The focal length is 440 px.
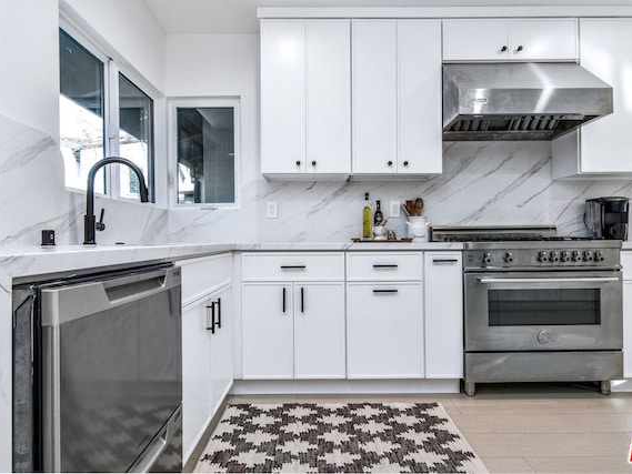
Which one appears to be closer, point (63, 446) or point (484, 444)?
point (63, 446)

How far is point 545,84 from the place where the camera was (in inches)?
104

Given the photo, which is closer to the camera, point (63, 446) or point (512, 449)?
point (63, 446)

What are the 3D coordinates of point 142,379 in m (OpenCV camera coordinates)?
(-0.45, 0.37, 1.15)

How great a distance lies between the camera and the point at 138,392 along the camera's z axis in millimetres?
1121

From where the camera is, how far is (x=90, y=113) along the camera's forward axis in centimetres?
231

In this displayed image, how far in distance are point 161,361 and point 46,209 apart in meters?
0.87

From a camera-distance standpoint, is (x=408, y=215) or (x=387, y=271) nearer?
(x=387, y=271)

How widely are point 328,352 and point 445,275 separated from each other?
0.84m

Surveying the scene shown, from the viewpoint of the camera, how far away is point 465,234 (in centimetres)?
312

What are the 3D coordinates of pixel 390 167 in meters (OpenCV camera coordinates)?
(0.49, -0.46, 2.90)

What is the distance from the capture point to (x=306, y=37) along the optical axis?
2.87m

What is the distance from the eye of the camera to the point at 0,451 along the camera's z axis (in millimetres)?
670

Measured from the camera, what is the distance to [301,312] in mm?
2645

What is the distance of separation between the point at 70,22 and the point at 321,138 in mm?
1469

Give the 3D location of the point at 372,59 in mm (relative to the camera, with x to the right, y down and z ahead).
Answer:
(369, -1155, 2873)

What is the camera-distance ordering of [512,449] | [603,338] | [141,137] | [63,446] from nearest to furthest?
[63,446], [512,449], [603,338], [141,137]

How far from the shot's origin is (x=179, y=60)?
129 inches

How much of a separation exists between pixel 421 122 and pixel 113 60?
6.17ft

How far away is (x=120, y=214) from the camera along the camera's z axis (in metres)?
2.45

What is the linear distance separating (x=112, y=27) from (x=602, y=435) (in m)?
3.20

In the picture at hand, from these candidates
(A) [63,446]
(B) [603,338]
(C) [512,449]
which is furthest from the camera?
(B) [603,338]

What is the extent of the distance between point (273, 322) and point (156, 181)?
140 cm
